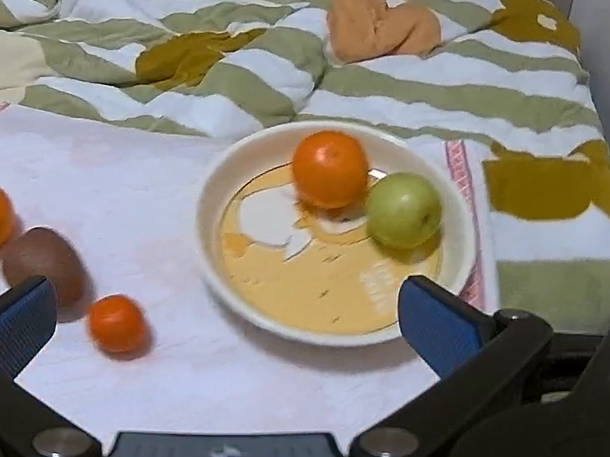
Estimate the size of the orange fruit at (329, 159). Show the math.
True size ≈ 5.8 cm
Opposite edges: (329, 130), (329, 209)
Size in the image = 209 - 130 = 79 px
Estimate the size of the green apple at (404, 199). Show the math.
True size ≈ 5.3 cm
Opposite edges: (404, 172), (404, 249)
Size in the image = 249 - 172 = 77 px
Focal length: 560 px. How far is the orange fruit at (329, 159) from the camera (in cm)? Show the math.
Depth = focal length * true size / size in the image = 560 * 5.8 / 79 = 41.1 cm
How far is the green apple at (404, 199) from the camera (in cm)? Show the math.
Depth = focal length * true size / size in the image = 560 * 5.3 / 77 = 38.5 cm
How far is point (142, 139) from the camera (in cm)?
49.7
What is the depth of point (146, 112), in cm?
77.6
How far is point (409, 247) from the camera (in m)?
0.364
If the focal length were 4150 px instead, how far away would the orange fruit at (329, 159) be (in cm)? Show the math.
Depth = focal length * true size / size in the image = 4150 * 5.8 / 79 = 304.7 cm
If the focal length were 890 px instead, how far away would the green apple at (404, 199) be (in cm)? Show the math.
Depth = focal length * true size / size in the image = 890 * 5.3 / 77 = 61.3 cm
